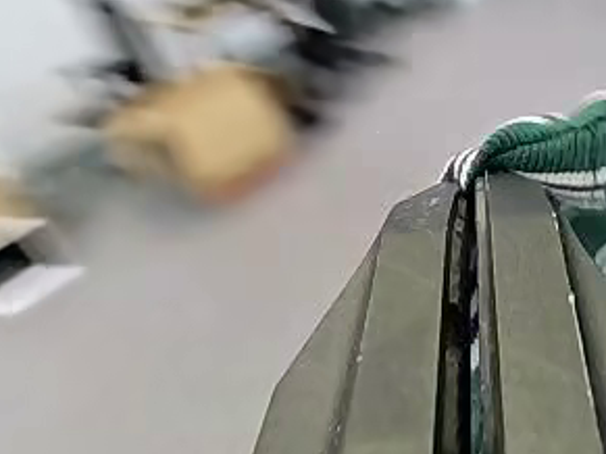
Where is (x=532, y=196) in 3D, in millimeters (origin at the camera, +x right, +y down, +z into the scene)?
(30, -4, 80)

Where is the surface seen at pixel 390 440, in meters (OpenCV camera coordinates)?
(0.008, 0.019, 0.057)

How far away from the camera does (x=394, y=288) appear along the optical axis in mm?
69

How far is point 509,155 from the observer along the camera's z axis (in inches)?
3.51

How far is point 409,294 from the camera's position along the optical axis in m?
0.068

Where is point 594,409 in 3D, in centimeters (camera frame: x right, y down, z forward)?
(2.7, 1.7, 5.6)

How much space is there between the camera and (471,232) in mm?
78

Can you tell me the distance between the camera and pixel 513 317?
6.4 centimetres

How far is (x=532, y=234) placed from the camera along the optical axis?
74 millimetres

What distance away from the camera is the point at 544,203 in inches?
3.11

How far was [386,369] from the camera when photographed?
6.1cm

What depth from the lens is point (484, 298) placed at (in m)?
0.068
